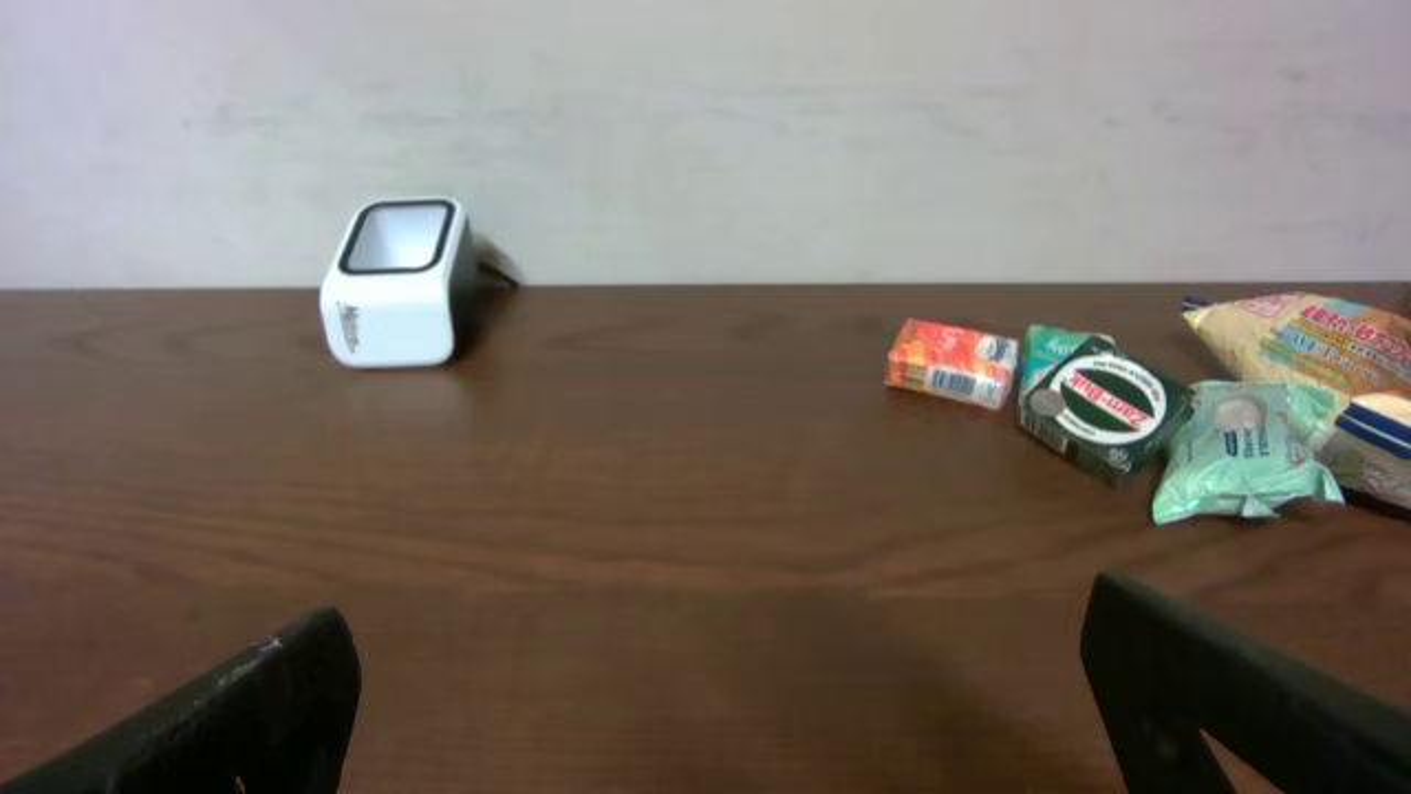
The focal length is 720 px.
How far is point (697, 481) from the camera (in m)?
0.390
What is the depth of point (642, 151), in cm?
56.8
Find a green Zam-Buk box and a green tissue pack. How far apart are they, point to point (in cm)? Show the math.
Green Zam-Buk box: pixel (1105, 411), depth ≈ 37.9 cm
Green tissue pack: pixel (1246, 444), depth ≈ 34.3 cm
Gap in the image plane ≈ 5.1 cm
Depth gap = 37.9 - 34.3 = 3.6 cm
Distance = √(gap in the image plane² + depth gap²) = √(5.1² + 3.6²) = 6.2 cm
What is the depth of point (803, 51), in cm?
52.5
